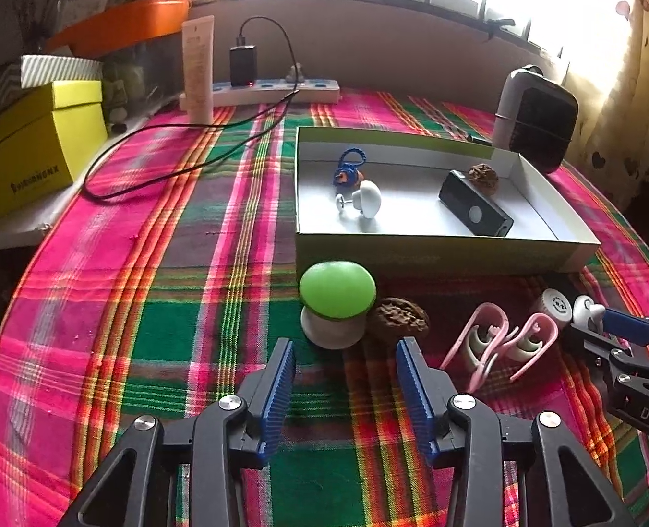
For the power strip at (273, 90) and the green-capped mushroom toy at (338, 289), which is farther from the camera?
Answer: The power strip.
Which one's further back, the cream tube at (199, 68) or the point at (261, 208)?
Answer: The cream tube at (199, 68).
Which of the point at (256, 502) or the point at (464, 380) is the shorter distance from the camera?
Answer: The point at (256, 502).
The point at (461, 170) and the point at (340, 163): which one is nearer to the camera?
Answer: The point at (340, 163).
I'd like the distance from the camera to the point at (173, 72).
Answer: 0.468 m.
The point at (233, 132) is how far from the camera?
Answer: 0.313 m.
